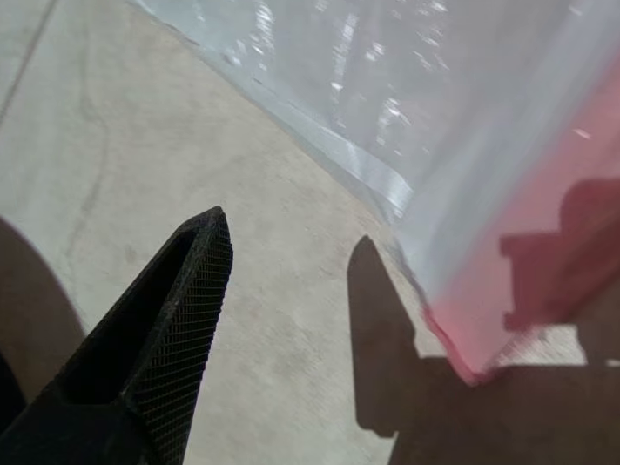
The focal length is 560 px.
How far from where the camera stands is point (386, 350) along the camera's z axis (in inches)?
7.60

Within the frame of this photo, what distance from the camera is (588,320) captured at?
0.541 ft

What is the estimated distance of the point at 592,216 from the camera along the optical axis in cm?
15.0

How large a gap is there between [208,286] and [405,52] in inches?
3.93

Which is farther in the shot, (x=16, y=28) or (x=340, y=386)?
(x=16, y=28)

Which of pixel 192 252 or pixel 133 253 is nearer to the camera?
pixel 192 252

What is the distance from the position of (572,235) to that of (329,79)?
9.2cm

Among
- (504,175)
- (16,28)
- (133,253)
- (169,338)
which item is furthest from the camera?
(16,28)

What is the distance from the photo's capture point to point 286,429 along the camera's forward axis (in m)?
0.205

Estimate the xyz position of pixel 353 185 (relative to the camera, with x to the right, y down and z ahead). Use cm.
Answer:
(1.6, -1.6, 19.8)

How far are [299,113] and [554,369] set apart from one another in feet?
0.396

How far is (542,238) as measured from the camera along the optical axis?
6.06 inches

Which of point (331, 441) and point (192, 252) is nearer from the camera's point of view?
point (192, 252)

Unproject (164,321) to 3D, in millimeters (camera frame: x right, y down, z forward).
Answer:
(-22, 14, 92)

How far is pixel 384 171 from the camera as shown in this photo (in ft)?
0.592

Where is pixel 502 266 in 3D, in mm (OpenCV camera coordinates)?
(57, 10, 159)

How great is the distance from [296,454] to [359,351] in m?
0.044

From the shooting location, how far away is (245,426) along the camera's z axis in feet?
0.696

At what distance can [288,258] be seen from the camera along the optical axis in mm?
215

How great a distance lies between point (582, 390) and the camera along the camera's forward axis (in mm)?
163

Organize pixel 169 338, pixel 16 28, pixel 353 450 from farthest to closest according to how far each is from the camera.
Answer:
1. pixel 16 28
2. pixel 353 450
3. pixel 169 338

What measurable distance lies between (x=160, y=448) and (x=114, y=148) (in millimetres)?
195

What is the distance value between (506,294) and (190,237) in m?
0.096
